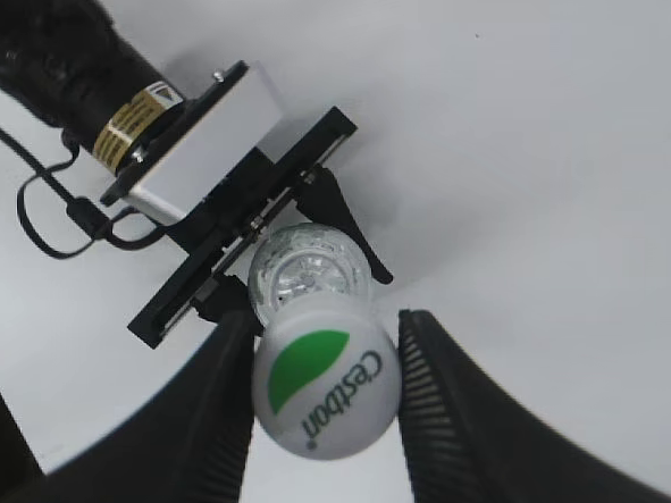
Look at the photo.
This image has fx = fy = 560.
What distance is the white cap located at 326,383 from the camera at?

10.9cm

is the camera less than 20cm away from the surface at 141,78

no

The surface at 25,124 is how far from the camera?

37.1cm

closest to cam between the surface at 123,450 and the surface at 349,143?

the surface at 123,450

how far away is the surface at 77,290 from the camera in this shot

36.6cm

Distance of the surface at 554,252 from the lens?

36.1cm

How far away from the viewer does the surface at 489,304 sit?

36.0cm

